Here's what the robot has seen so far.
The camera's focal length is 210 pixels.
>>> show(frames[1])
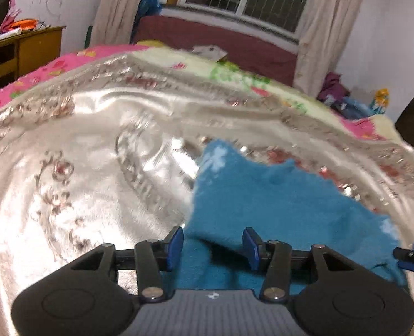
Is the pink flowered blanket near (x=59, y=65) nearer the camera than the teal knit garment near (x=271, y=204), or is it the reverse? The teal knit garment
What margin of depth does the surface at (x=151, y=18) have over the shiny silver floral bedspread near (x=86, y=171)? 1402 mm
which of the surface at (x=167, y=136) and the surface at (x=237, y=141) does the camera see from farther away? The surface at (x=237, y=141)
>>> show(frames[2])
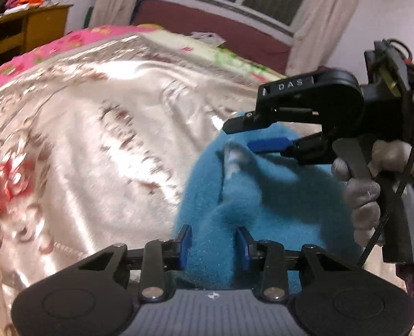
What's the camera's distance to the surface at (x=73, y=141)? 196 mm
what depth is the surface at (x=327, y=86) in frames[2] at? 116 mm
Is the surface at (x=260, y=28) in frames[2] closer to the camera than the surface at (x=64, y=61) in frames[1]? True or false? False
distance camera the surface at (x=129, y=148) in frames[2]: 226 mm
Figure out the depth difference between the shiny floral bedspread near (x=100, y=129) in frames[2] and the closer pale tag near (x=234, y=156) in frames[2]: 30 mm
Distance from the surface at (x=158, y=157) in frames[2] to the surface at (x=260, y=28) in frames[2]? 2089 mm
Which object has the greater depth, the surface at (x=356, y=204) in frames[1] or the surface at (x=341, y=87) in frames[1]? The surface at (x=341, y=87) in frames[1]
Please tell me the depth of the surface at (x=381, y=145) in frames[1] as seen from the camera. 711 mm
